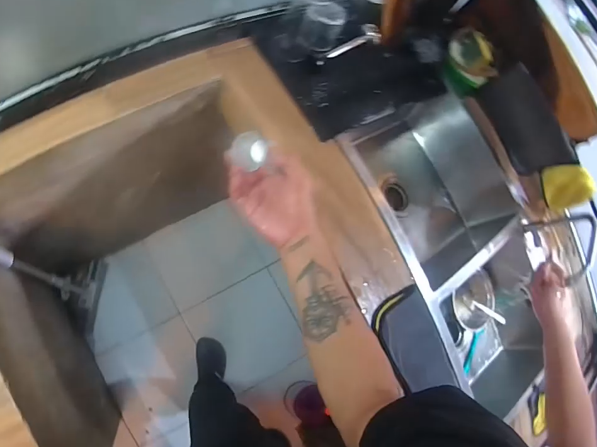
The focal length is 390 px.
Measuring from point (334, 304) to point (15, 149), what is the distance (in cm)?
57.6

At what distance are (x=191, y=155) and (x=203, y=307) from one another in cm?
73.8

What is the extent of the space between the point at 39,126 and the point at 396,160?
2.843 feet

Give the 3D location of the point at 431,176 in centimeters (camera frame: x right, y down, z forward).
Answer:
(38.3, -13.3, 105.4)

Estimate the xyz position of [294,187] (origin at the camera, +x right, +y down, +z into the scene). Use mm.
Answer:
(-4, -50, 539)

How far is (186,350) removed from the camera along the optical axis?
1377 millimetres

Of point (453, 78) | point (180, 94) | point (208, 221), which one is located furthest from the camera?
point (208, 221)

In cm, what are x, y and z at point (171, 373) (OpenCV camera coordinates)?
(-46.8, 57.9, 135.2)

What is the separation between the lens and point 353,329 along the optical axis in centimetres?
46.2

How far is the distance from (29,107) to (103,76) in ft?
0.476

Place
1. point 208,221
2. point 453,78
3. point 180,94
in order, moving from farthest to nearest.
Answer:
point 208,221
point 453,78
point 180,94

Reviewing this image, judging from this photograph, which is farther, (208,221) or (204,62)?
(208,221)

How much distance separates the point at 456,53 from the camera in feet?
2.825

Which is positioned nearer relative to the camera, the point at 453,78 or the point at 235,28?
the point at 235,28

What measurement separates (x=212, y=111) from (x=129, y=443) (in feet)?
4.029

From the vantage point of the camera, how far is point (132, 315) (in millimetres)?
1347

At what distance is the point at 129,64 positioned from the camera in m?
0.621

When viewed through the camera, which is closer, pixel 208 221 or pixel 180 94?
pixel 180 94

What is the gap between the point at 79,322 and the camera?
1158mm

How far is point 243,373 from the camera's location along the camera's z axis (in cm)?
144.5

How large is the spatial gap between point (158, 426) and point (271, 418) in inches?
17.58

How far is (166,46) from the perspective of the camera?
64.2 centimetres

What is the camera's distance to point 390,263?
0.718 m
